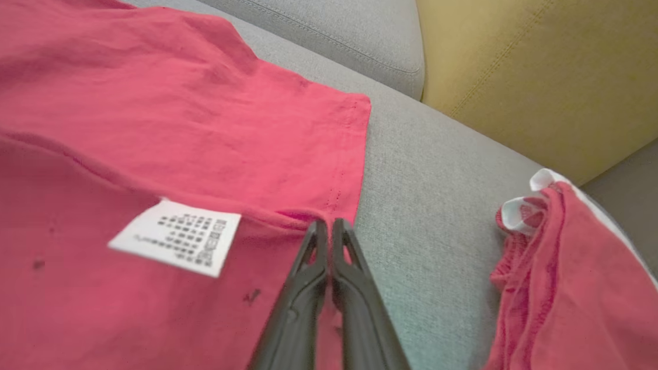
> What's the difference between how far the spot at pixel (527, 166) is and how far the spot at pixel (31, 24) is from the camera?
My estimate is 6.6 inches.
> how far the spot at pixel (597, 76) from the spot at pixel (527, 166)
Roughly 6.8 inches in a straight line.
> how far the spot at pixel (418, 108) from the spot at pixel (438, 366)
About 9.7 inches.
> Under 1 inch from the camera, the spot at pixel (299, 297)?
no
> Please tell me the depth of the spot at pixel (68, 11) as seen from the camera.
I'd say 7.1 inches.
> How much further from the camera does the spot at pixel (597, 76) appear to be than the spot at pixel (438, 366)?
The gap is 9.2 inches.
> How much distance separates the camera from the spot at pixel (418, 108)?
12.1 inches from the camera.
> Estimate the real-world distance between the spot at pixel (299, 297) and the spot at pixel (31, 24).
The distance is about 8.7 inches.
